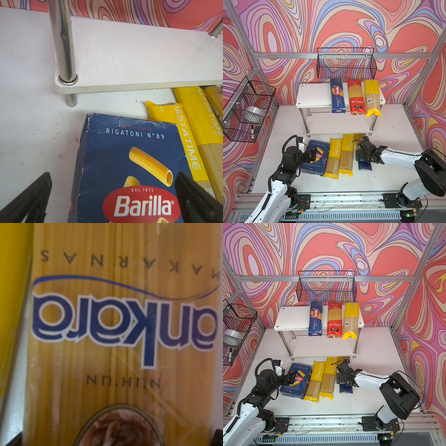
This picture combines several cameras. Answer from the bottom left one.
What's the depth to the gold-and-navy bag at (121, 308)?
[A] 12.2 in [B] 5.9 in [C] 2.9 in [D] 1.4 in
[C] 2.9 in
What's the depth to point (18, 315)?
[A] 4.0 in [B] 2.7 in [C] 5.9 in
[A] 4.0 in
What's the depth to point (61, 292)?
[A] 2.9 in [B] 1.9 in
[A] 2.9 in
